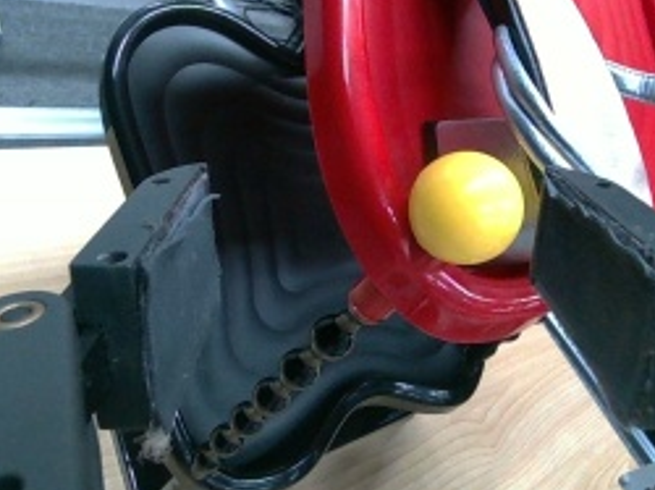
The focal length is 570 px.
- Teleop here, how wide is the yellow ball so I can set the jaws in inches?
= 1.2
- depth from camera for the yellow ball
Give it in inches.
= 5.9
